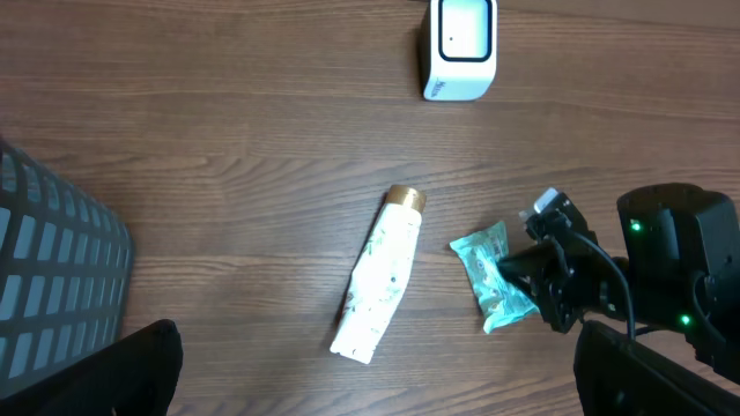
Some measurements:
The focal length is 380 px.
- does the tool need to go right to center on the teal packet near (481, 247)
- yes
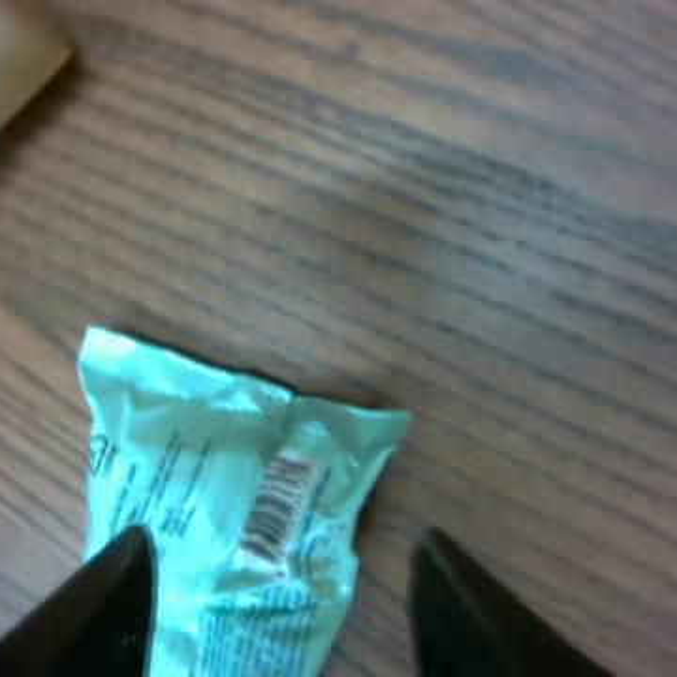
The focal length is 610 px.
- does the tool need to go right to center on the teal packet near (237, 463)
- no
